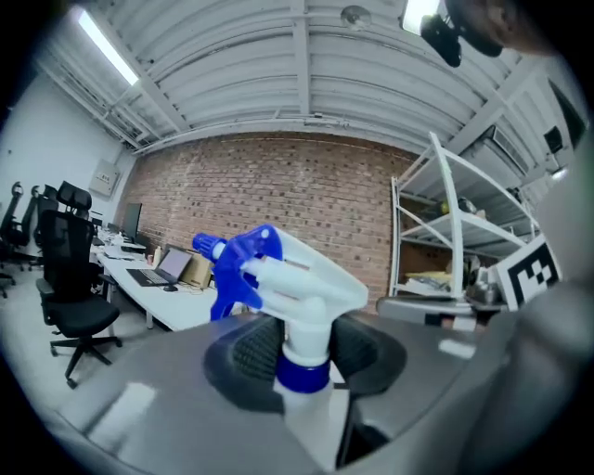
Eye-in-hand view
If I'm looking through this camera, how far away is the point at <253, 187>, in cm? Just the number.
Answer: 126.8
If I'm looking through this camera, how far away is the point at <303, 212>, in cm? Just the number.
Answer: 118.7
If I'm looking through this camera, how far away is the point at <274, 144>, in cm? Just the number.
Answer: 136.5
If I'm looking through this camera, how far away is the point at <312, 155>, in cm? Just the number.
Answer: 130.3
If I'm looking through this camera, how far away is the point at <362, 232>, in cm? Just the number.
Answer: 112.7
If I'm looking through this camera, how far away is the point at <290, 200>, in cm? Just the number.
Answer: 121.6
